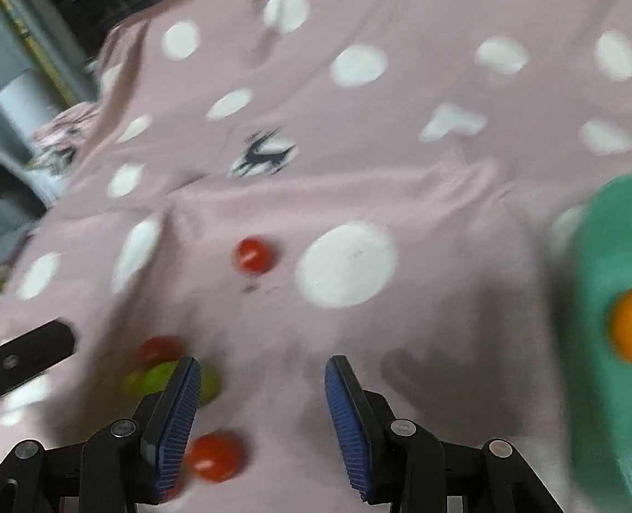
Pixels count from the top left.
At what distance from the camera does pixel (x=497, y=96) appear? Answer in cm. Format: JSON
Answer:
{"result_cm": 30.7}
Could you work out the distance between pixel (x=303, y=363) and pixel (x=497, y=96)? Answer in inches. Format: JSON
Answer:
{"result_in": 13.3}
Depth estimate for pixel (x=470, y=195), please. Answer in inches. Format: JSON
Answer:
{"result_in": 8.6}
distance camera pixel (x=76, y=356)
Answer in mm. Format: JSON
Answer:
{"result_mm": 227}
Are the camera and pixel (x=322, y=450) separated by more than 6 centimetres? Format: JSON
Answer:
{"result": true}
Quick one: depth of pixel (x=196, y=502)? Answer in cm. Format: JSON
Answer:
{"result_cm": 14.4}
